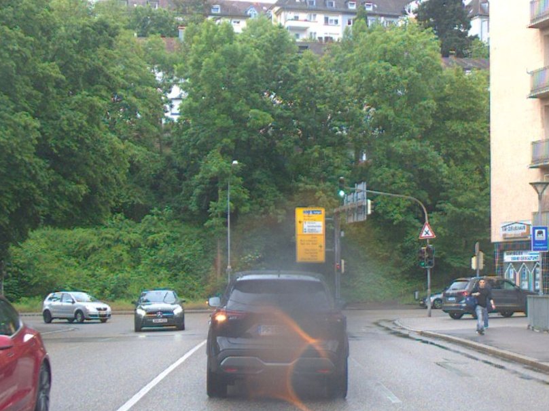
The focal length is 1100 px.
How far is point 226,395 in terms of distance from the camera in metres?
13.3

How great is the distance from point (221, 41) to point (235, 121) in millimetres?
6159

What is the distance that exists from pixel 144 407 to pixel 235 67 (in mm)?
68741

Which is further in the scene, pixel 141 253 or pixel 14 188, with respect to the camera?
pixel 141 253

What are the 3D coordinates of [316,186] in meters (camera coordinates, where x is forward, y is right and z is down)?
(78.37, 3.05, -1.33)

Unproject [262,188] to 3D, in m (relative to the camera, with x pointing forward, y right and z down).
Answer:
(79.54, -0.86, -1.13)

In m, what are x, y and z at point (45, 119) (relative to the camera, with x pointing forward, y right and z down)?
(41.69, -8.59, -3.08)

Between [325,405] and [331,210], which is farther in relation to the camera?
[331,210]

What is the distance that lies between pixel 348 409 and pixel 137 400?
2669mm

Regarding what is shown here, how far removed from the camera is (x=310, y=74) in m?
79.0

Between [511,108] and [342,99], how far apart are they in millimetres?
30055

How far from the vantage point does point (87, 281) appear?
76.5 m

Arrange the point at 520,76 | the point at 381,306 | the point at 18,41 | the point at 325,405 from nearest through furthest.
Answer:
the point at 325,405, the point at 18,41, the point at 520,76, the point at 381,306

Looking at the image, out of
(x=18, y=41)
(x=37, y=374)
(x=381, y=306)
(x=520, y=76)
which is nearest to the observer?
(x=37, y=374)

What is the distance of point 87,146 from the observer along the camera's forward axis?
139 ft

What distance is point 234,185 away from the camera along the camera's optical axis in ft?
252

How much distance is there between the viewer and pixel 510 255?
49.6 m

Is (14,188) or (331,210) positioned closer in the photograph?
(14,188)

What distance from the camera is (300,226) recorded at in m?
74.1

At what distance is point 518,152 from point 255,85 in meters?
32.0

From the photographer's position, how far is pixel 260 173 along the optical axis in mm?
79671

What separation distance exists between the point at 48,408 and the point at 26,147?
2825 centimetres

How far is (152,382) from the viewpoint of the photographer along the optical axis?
52.3ft
